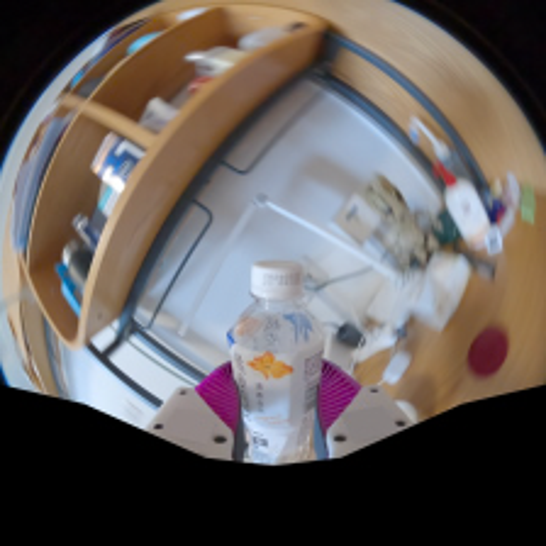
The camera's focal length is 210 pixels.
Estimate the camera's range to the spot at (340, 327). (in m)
From the lens, the spot at (340, 327) is about 0.44 m away.
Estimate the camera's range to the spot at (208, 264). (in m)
From the lens, the spot at (208, 264) is about 0.49 m away.
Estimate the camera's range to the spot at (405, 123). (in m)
From the lens, the spot at (405, 123) is about 0.35 m away.
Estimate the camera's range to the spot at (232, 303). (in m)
From the lens, the spot at (232, 303) is about 0.51 m away.
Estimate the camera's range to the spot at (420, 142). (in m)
From the lens, the spot at (420, 142) is about 0.37 m away.
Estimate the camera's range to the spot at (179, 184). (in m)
From the lens, the spot at (179, 184) is about 0.29 m away.
